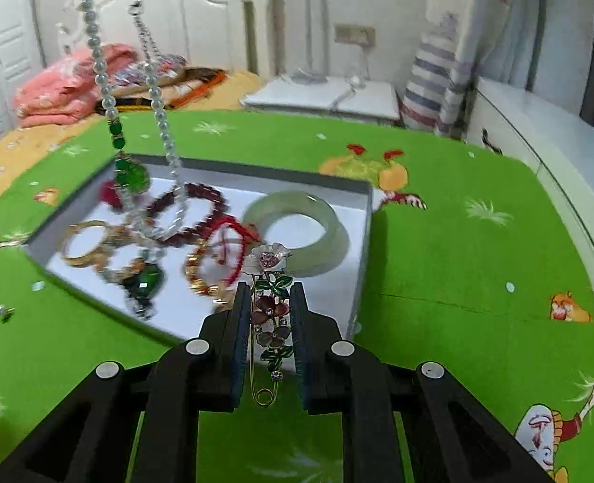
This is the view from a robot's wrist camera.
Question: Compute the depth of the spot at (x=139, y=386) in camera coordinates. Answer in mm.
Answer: about 64mm

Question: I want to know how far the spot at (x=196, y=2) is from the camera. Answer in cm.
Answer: about 94.8cm

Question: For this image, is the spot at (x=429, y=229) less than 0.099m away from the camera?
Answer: no

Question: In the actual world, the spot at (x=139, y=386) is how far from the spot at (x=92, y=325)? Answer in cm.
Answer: about 15.8cm

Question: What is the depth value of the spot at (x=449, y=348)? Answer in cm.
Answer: about 17.0cm

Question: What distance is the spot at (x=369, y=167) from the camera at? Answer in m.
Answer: about 0.319m

